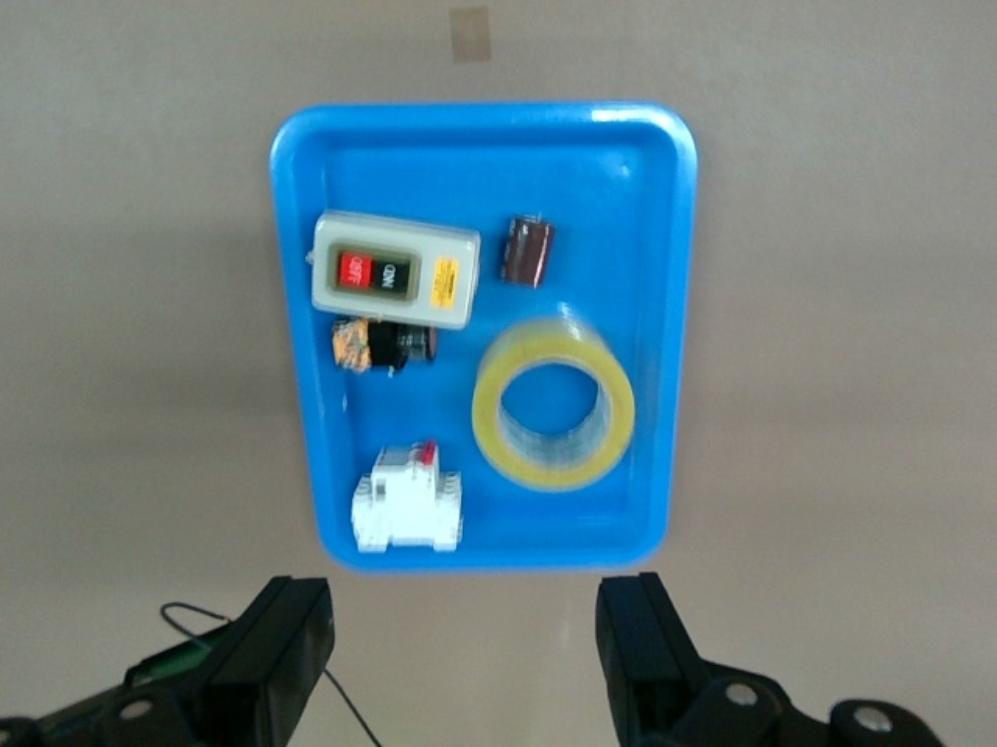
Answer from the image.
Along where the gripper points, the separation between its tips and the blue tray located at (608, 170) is 24.8 centimetres.
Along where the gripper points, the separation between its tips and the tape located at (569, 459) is 26.6 centimetres.
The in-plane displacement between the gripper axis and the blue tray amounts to 7.9 centimetres to the right and 17.9 centimetres up.
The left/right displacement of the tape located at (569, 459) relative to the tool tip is 5.7 centimetres to the right.
